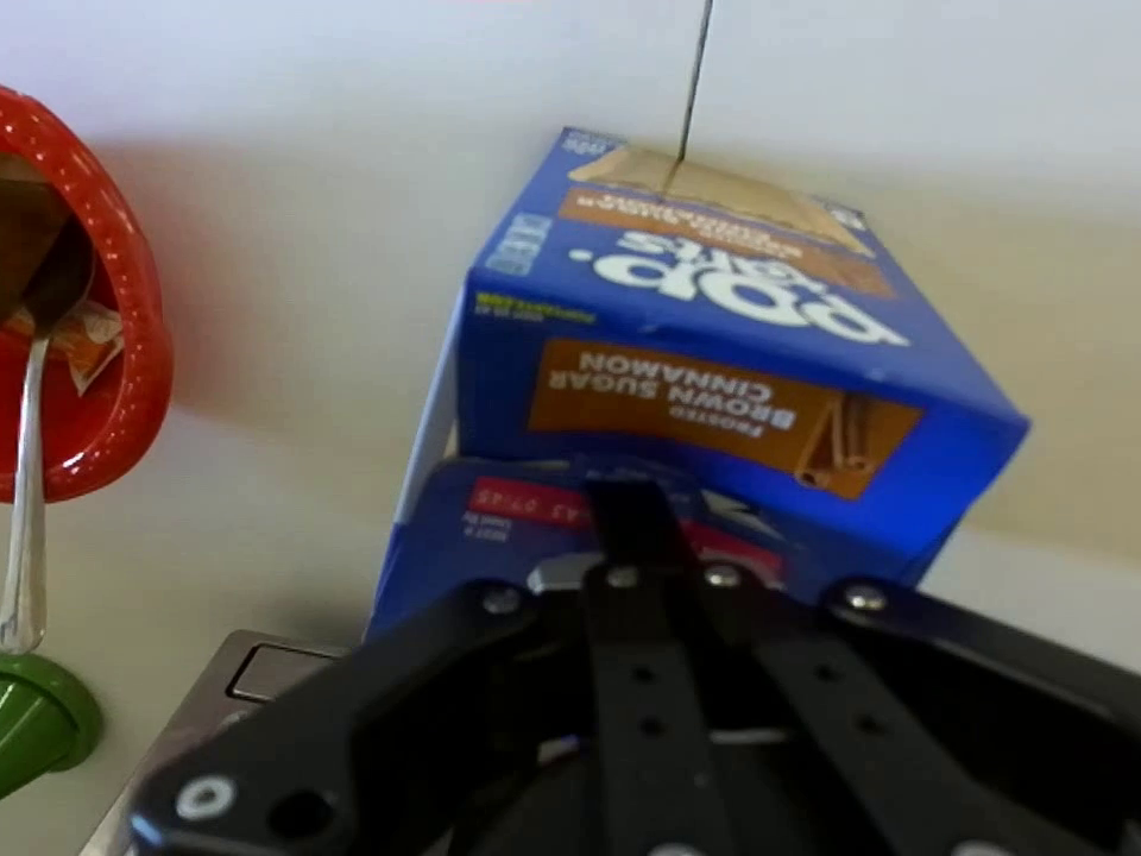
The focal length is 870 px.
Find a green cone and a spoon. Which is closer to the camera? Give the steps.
Green cone: pixel (30, 727), depth ≈ 40.7 cm
Spoon: pixel (62, 281), depth ≈ 30.4 cm
Comparison: 30.4 < 40.7
Closer: spoon
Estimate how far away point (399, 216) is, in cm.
27.9
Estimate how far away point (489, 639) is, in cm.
11.1
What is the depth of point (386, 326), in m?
0.298
